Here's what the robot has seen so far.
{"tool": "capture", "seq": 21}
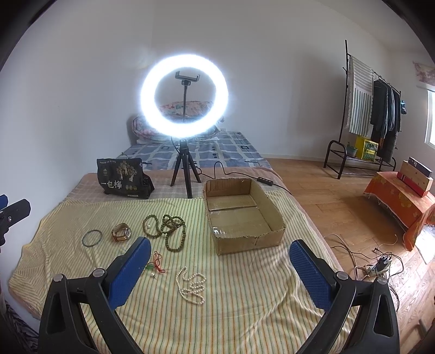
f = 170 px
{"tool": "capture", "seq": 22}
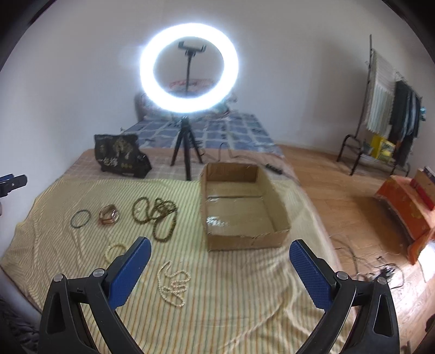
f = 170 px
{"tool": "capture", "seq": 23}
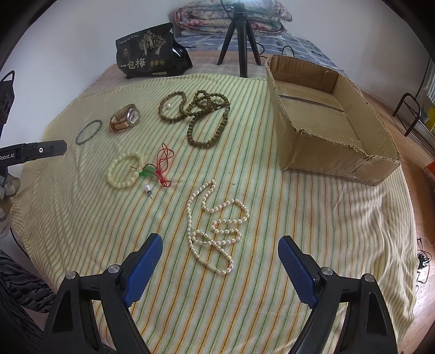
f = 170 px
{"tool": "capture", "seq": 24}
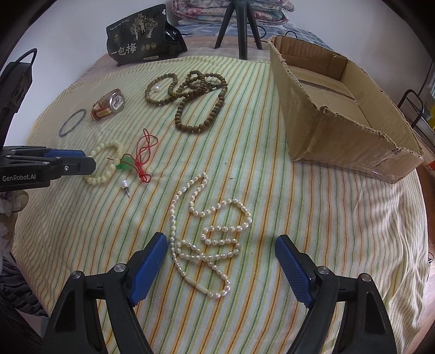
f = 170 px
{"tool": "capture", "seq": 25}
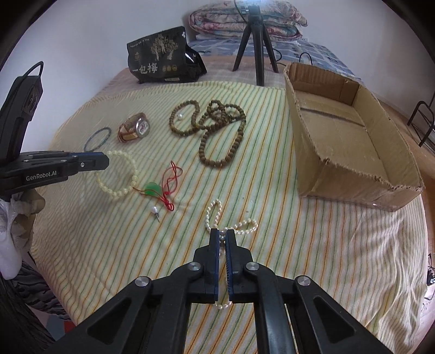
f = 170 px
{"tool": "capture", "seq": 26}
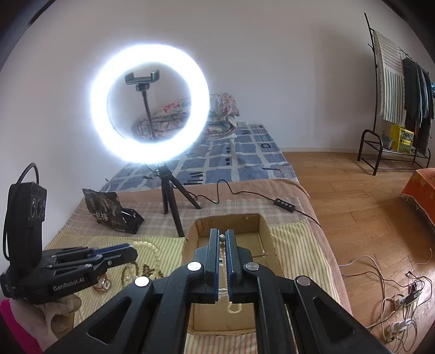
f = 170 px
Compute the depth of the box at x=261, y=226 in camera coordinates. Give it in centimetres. 37.8 cm
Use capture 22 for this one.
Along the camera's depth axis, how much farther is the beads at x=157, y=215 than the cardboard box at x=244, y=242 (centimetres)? 9.9 cm
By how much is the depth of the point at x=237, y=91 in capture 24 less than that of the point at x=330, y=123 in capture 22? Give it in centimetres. 137.8 cm
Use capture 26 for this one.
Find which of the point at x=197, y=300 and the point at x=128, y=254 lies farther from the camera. the point at x=128, y=254
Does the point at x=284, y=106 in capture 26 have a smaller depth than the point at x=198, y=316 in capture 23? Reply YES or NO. NO
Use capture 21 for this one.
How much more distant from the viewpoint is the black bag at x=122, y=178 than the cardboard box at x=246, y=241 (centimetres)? 20.2 cm
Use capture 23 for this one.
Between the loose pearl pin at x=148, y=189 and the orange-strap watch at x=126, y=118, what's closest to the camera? the loose pearl pin
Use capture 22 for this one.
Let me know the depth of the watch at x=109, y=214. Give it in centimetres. 36.6 cm
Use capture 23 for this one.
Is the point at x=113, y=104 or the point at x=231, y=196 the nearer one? the point at x=231, y=196
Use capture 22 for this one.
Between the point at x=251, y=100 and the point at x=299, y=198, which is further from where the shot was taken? the point at x=251, y=100
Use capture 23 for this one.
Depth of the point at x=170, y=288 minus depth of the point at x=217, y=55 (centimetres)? -27.0 cm
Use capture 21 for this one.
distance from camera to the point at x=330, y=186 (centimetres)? 138.0 cm
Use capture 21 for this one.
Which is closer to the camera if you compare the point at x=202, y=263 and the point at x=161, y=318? the point at x=161, y=318
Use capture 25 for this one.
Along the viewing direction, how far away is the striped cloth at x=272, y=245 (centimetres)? 14.1 cm
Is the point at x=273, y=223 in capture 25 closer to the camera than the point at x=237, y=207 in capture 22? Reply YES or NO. YES
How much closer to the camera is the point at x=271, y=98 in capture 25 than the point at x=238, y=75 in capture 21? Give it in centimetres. 119.8 cm
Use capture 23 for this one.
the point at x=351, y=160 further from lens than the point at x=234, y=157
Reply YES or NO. NO
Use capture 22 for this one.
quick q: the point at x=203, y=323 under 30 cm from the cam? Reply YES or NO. YES
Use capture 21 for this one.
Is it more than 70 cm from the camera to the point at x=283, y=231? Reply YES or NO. NO
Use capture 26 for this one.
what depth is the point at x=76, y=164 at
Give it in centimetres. 60.6 cm
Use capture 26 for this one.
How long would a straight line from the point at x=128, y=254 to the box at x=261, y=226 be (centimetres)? 29.8 cm
